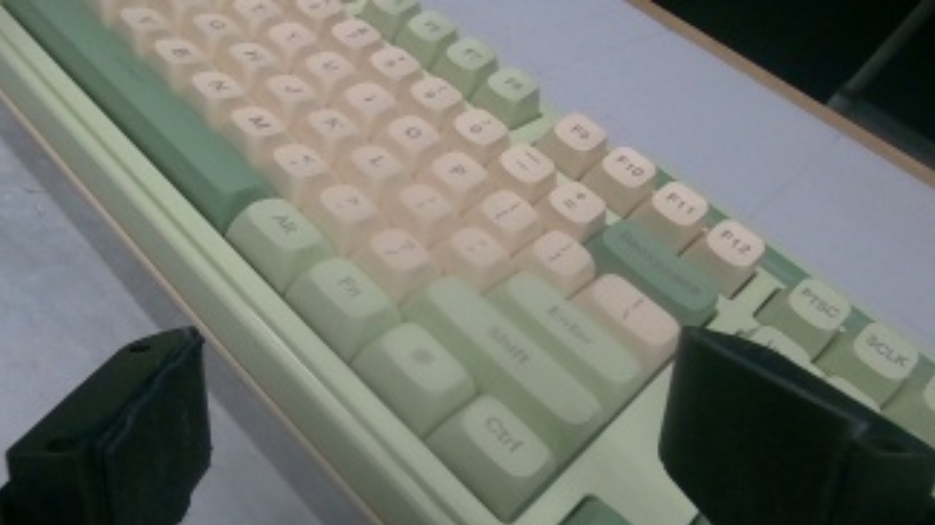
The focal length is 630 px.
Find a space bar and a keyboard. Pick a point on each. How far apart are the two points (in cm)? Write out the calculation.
Space bar: pixel (197, 160), depth ~ 15.6 cm
Keyboard: pixel (440, 261), depth ~ 15.8 cm
Gap in the image plane ~ 6.6 cm
Depth gap = 15.8 - 15.6 = 0.2 cm
Straight-line distance = sqrt(gap in the image plane**2 + depth gap**2) = sqrt(6.6**2 + 0.2**2) = 6.6 cm
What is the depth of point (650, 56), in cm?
35.7
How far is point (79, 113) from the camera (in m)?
0.169
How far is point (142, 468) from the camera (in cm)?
7.3
